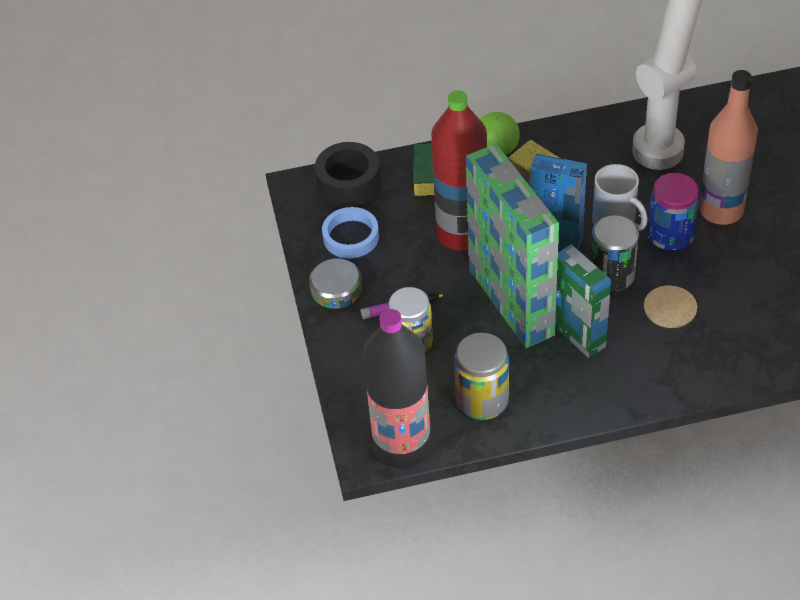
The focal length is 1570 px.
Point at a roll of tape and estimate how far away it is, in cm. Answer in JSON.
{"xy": [348, 188], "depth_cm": 267.7}
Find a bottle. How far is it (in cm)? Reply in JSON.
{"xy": [729, 156], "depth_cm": 251.8}
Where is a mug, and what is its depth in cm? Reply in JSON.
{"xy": [617, 194], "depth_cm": 256.5}
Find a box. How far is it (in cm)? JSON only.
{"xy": [582, 301], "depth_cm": 239.7}
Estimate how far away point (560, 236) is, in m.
2.600
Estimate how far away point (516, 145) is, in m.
2.750
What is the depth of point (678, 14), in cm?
245.9
